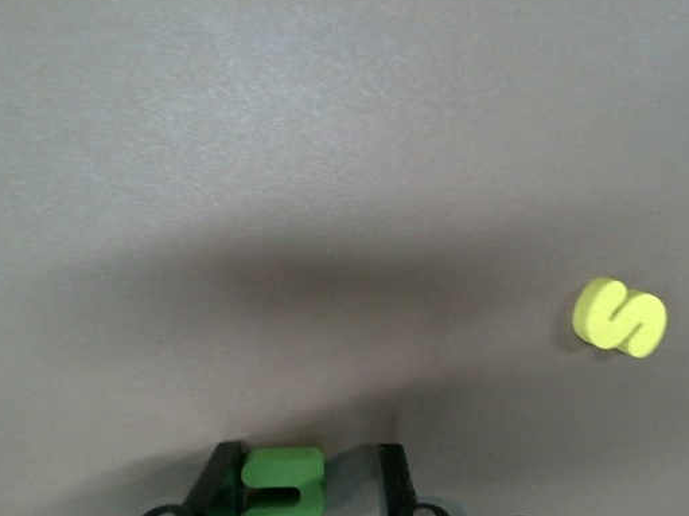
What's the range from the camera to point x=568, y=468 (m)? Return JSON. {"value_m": 0.163}
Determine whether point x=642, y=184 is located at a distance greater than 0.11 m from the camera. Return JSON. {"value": true}
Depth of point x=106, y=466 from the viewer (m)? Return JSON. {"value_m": 0.149}
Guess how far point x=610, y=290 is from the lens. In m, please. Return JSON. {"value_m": 0.153}
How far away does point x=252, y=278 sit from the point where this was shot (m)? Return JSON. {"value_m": 0.147}
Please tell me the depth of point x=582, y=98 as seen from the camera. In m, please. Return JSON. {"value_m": 0.149}
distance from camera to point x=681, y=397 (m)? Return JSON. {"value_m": 0.164}
